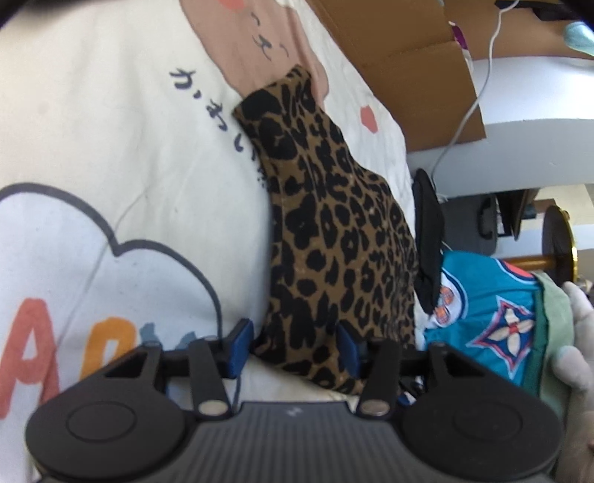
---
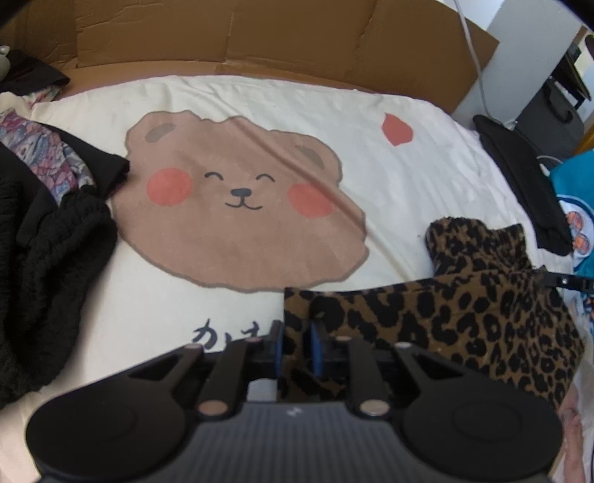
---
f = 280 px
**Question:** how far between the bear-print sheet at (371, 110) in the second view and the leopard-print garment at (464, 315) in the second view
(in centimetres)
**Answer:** approx 28.0 cm

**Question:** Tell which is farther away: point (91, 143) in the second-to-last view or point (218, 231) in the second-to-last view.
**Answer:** That would be point (218, 231) in the second-to-last view.

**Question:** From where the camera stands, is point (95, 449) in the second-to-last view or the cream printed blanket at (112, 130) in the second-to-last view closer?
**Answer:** Closer: point (95, 449) in the second-to-last view

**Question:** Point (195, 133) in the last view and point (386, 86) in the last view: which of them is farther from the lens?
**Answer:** Point (386, 86) in the last view, by depth.

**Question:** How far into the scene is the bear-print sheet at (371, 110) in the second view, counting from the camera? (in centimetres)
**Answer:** Around 31.5 cm.

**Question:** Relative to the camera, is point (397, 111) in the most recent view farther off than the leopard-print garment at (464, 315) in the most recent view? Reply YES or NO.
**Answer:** YES

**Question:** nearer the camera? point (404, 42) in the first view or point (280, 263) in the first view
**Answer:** It looks like point (280, 263) in the first view is nearer.

